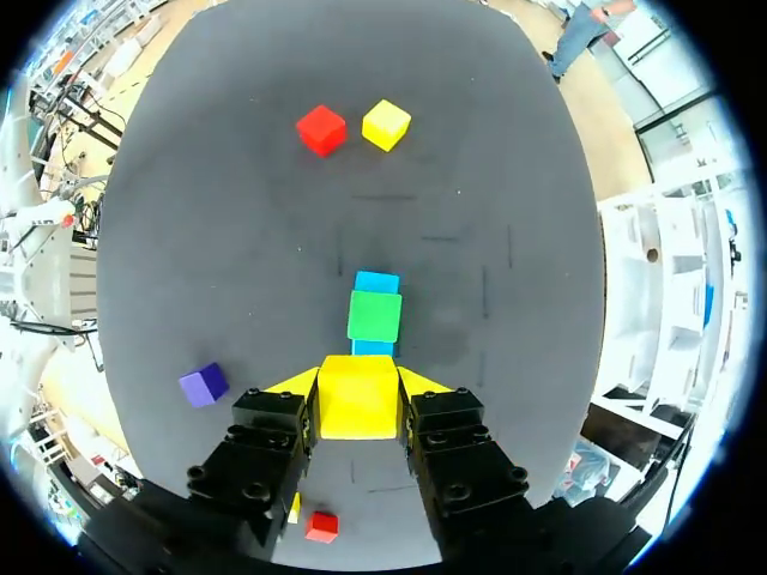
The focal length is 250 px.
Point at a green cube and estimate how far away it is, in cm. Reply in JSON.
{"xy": [374, 312], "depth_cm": 14.8}
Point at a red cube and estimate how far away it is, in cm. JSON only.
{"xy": [320, 128], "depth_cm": 17.8}
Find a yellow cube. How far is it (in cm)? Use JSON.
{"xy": [385, 125], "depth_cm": 18.2}
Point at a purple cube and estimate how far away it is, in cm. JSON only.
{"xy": [204, 386], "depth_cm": 16.5}
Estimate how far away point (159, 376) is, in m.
0.190
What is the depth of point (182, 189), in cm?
19.7
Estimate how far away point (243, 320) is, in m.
0.199
